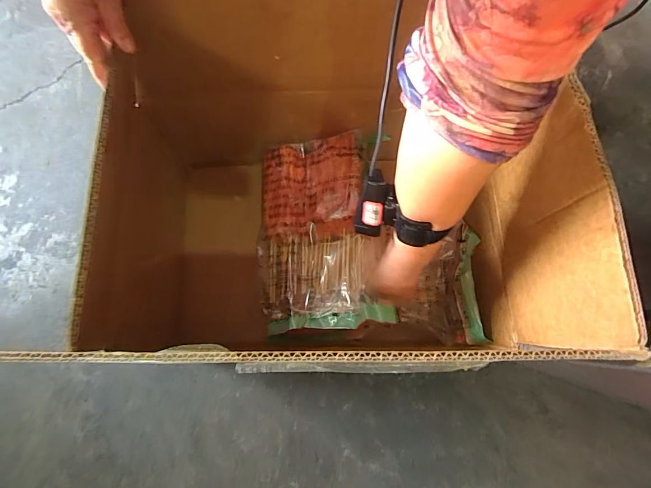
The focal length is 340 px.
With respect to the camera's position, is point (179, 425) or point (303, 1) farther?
point (179, 425)

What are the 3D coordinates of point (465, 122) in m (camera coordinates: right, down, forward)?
(0.097, -0.085, 0.239)

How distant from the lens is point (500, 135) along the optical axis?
239 mm

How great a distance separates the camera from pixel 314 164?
0.62m

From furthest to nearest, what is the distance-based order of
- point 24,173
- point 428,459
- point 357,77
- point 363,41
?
1. point 24,173
2. point 428,459
3. point 357,77
4. point 363,41

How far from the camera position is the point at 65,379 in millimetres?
630

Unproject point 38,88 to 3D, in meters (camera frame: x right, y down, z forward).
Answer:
(-0.672, -0.365, 0.807)

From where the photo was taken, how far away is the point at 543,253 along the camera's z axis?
1.200 ft

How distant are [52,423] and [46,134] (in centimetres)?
59.8

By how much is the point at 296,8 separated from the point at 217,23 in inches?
3.78

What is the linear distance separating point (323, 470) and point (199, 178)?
59.9cm

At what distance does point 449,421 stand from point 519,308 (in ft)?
1.00

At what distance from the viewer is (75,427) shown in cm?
60.4

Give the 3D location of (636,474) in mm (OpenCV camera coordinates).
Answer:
(523, 389, 580)

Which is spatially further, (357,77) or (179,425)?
(179,425)

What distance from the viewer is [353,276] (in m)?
0.56

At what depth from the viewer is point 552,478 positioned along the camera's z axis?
581mm

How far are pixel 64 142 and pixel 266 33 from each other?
61.7 centimetres

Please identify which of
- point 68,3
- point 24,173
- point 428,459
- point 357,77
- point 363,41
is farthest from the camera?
point 24,173

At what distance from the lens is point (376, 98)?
51.3cm

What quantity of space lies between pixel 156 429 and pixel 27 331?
30.6 centimetres

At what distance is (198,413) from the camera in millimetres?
611

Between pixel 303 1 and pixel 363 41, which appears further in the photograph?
pixel 363 41
